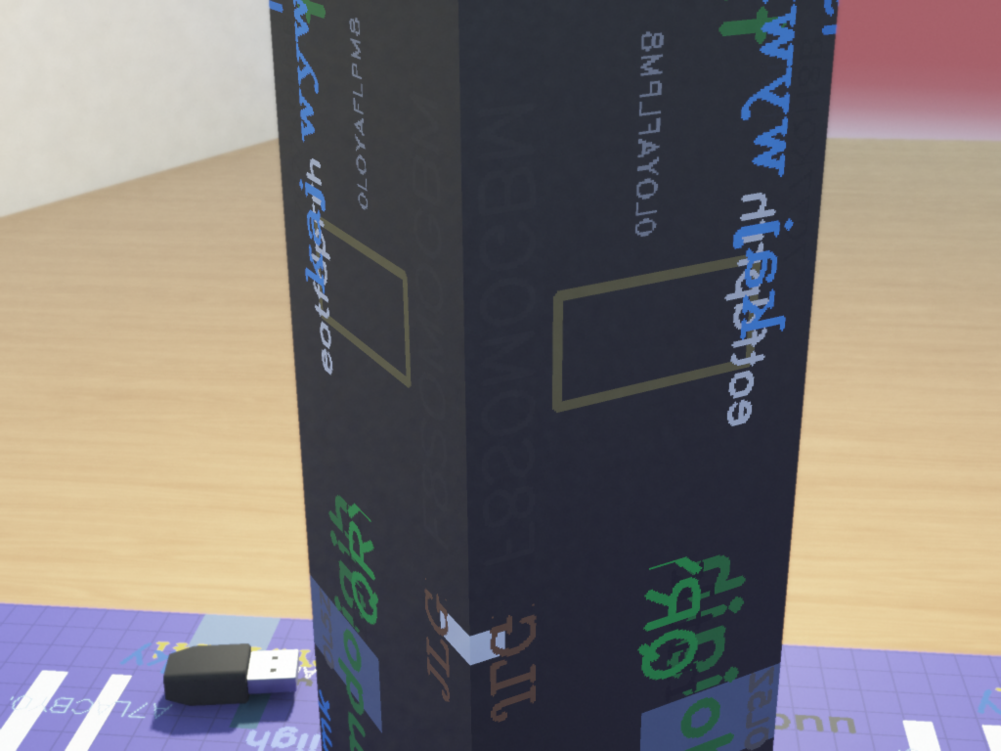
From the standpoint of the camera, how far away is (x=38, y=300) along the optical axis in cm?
313.1

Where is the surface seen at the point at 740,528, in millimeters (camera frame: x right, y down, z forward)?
(41, 26, 233)

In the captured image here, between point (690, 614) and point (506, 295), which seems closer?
point (506, 295)

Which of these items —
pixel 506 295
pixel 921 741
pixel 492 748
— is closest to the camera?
pixel 506 295

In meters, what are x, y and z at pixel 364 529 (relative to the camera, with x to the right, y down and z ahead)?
(-0.025, 0.028, 0.245)

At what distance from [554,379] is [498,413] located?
0.034 ft

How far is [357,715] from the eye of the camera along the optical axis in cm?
27.1

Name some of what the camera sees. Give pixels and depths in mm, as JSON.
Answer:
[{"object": "plug", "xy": [228, 674], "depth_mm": 332}]

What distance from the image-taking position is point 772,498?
0.769ft

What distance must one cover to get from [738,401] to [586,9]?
7.2 centimetres

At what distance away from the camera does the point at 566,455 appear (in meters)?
0.209

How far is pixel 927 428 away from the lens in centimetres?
246.1

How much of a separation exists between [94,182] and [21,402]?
158.4 centimetres

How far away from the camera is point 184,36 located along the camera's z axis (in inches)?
165.32

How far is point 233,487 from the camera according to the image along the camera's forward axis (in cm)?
226.7

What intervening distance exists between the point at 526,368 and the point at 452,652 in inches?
2.03

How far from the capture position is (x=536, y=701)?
0.224 metres

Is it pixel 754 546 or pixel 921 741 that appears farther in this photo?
pixel 921 741
